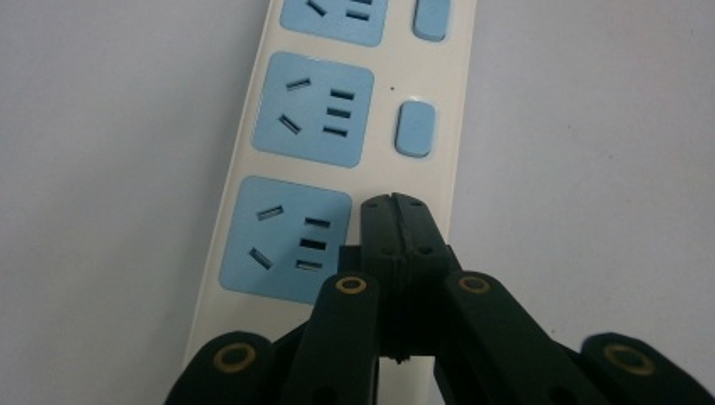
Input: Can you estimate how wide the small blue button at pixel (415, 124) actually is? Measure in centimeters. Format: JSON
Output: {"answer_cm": 1.1}
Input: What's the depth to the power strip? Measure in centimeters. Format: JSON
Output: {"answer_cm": 11.7}
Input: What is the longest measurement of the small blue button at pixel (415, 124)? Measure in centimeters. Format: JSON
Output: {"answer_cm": 1.8}
